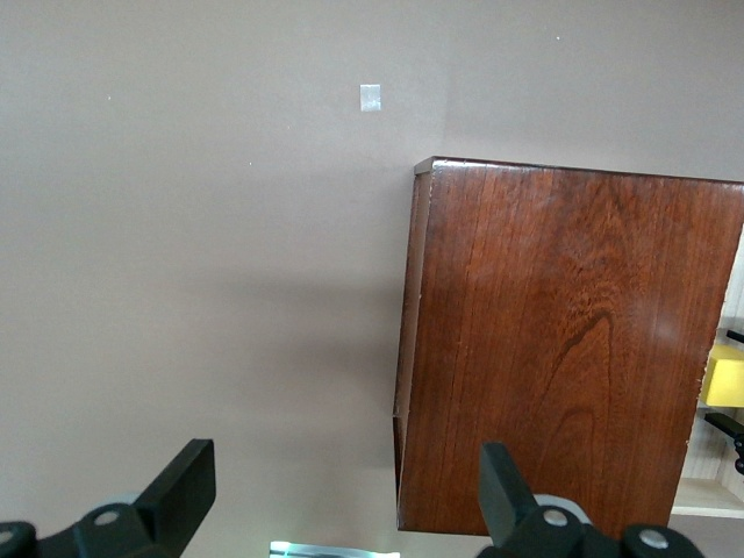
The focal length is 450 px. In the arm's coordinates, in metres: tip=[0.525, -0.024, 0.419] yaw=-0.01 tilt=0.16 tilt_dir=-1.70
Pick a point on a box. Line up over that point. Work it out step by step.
Box: at (559, 336)
Going straight down, the gripper lands at: (373, 252)
Error right in the picture ≈ 0.161 m
Error up in the picture ≈ -0.038 m
Picture right, in the arm's axes = (cos(yaw), sin(yaw)) = (cos(-0.01), sin(-0.01)) = (1.000, -0.010)
Picture up, in the arm's axes = (-sin(yaw), cos(yaw)) = (0.010, 1.000)
Move = error right × picture right + error up × picture up = 0.161 × (1.000, -0.010) + (-0.038) × (0.010, 1.000) = (0.161, -0.040) m
Target = tip + move = (0.525, -0.024) + (0.161, -0.040) = (0.686, -0.064) m
Distance to move = √(0.161² + (-0.040)²) = 0.166 m
Lined up before the move (within 0.02 m)? 0.166 ≥ 0.02, so no
